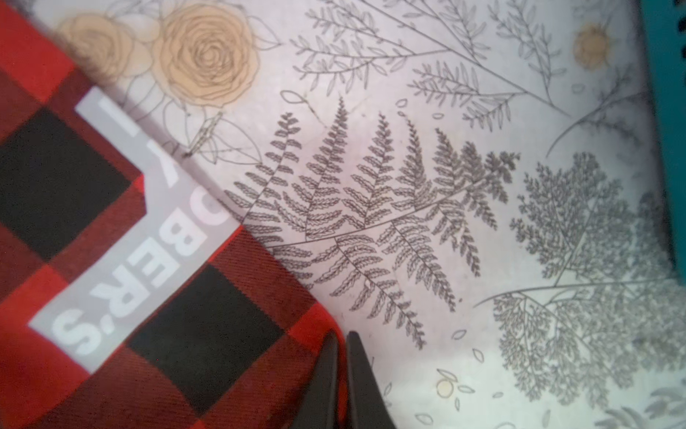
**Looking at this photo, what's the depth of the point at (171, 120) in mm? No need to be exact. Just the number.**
94

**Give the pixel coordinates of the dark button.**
not found

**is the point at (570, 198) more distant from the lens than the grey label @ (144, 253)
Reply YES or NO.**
YES

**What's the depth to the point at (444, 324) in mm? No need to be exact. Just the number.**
106

